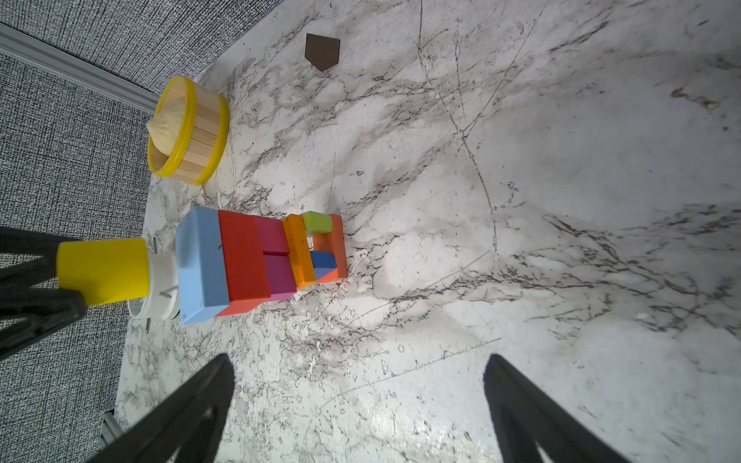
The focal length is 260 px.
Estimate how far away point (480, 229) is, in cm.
18.7
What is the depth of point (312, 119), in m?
0.32
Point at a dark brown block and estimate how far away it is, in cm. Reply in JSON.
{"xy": [322, 47], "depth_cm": 29.8}
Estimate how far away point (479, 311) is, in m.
0.18
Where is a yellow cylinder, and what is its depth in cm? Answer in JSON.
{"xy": [104, 269], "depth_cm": 12.1}
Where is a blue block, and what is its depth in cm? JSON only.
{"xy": [202, 269], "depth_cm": 14.5}
